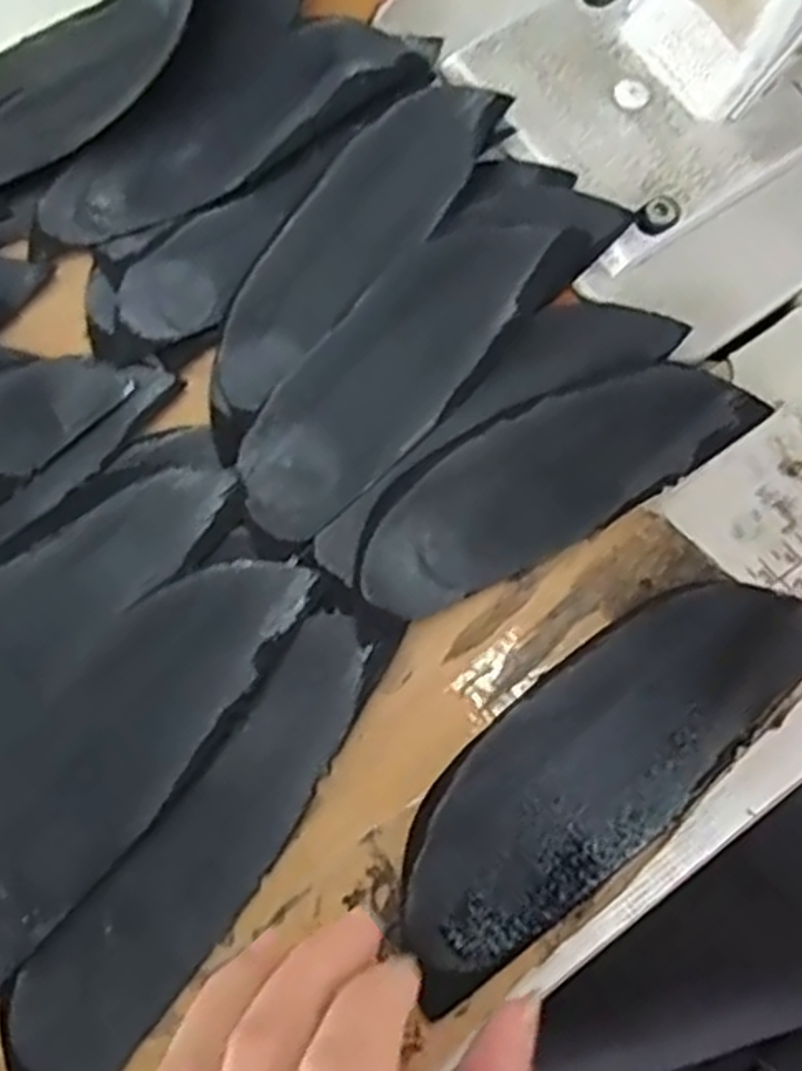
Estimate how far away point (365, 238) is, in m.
0.317
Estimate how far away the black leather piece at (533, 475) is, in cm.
30.0
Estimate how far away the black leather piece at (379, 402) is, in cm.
31.1
